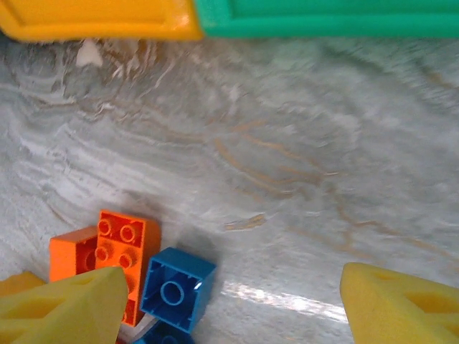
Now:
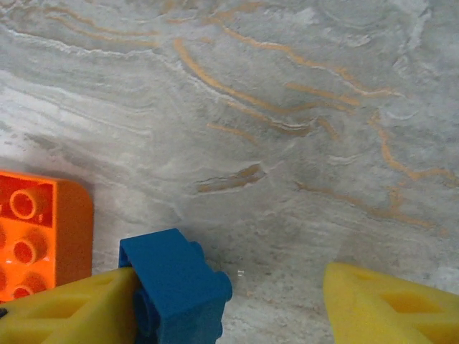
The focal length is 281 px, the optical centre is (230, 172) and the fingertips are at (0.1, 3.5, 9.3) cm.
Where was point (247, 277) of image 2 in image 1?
[256, 287]
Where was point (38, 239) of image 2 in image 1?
[132, 254]
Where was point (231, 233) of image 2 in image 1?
[246, 257]
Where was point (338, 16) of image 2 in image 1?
[308, 130]
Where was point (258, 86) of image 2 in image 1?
[262, 167]
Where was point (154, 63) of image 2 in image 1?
[202, 151]
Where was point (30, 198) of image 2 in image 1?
[131, 230]
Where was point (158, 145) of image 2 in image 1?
[202, 200]
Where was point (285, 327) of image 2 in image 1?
[281, 323]
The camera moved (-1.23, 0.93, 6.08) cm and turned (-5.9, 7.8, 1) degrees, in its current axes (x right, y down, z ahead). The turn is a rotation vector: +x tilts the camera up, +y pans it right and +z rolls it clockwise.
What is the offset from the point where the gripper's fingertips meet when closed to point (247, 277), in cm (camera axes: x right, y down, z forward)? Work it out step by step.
Same point in image 1: (256, 287)
Lens distortion: small
With the camera's turn undone = (256, 287) rotated by (5.9, -7.8, -1) degrees = (219, 254)
Parallax in x = 219 - 247 = -28 px
Pixels from centre = 219 - 230 = -11 px
Depth = (focal length · move right - pixels from centre · move ahead) / parallax = (281 · (-1.23) - (-11) · 6.08) / (-28) = (-345.63 - (-66.88)) / (-28) = -278.75 / (-28) = 10.0 cm
Right of the camera = (x - centre x) · depth / focal length = (247 - 230) · 10.0 / 281 = 0.6 cm
Down from the camera = (y - centre y) · depth / focal length = (277 - 172) · 10.0 / 281 = 3.7 cm
From the fingertips = (right, down, depth) - fingertips = (0.6, 3.7, 10.0) - (0.1, 3.5, 9.3) = (0.5, 0.2, 0.7) cm
Between the fingers? yes
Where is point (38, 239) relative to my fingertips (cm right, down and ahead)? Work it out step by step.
Same point in image 1: (132, 254)
Lens distortion: small
With the camera's turn undone = (132, 254) rotated by (5.9, -7.8, -1) degrees = (91, 229)
Parallax in x = 91 - 38 = 53 px
Pixels from centre = 91 - 230 = -139 px
Depth = (focal length · move right - pixels from centre · move ahead) / parallax = (281 · (-1.23) - (-139) · 6.08) / 53 = (-345.63 - (-845.12)) / 53 = 499.49 / 53 = 9.4 cm
Right of the camera = (x - centre x) · depth / focal length = (38 - 230) · 9.4 / 281 = -6.4 cm
Down from the camera = (y - centre y) · depth / focal length = (239 - 172) · 9.4 / 281 = 2.2 cm
From the fingertips = (right, down, depth) - fingertips = (-6.4, 2.2, 9.4) - (0.1, 3.5, 9.3) = (-6.5, -1.3, 0.1) cm
Between the fingers? no
